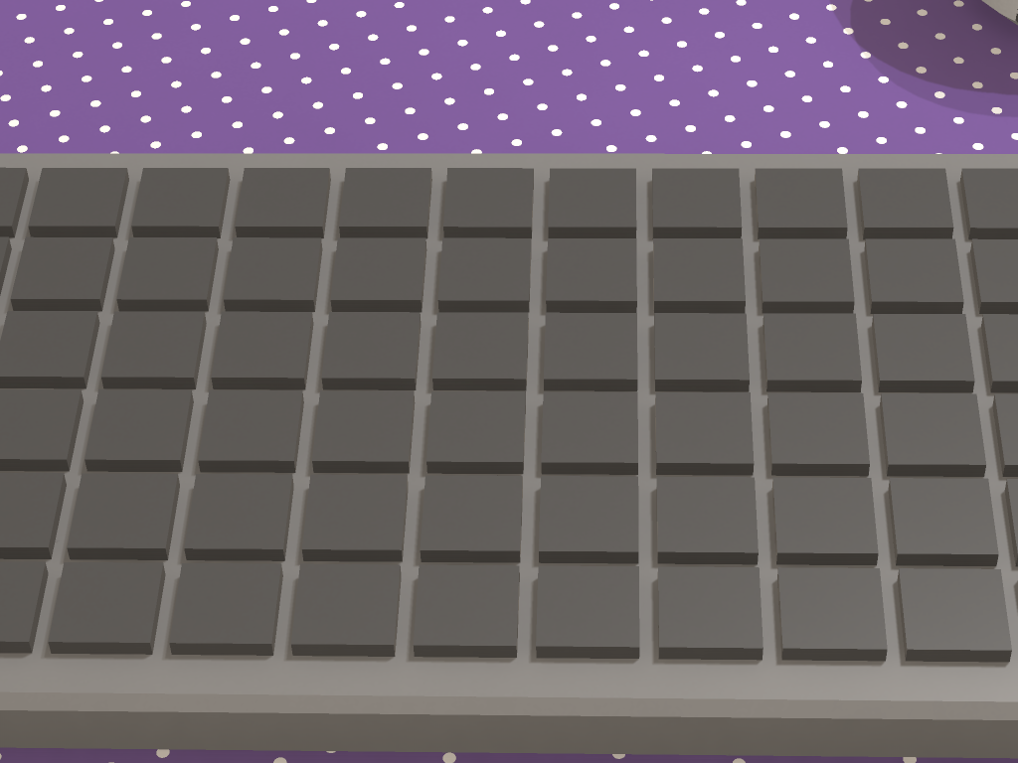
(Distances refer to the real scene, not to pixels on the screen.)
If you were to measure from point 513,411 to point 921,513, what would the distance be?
0.07 m

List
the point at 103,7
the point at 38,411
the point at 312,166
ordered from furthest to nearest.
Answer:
the point at 103,7 → the point at 312,166 → the point at 38,411

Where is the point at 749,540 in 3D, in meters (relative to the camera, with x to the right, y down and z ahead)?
(0.038, 0.026, 0.392)

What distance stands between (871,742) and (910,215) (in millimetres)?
109

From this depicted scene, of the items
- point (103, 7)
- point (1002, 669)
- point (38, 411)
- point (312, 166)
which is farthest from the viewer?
point (103, 7)

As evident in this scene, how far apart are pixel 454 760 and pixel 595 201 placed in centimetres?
11.5

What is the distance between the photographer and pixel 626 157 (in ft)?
1.51

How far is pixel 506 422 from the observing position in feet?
1.35

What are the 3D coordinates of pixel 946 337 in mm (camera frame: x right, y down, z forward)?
(75, -8, 422)

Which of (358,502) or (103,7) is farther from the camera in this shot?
(103,7)

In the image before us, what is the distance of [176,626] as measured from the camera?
38.3 centimetres

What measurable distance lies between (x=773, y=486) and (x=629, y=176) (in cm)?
7.9

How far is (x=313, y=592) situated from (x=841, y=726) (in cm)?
8.5

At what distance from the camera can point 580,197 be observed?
0.45 meters

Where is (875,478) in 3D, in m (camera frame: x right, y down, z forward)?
(0.060, 0.016, 0.404)

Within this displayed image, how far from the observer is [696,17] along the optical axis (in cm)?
51.2

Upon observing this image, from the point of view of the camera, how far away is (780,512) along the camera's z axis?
396mm

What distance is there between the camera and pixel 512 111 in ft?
1.61

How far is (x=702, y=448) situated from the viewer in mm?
406

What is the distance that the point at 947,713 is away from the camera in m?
0.37

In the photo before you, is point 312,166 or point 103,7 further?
point 103,7

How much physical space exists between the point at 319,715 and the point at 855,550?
8.9 cm

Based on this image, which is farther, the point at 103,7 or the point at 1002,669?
the point at 103,7
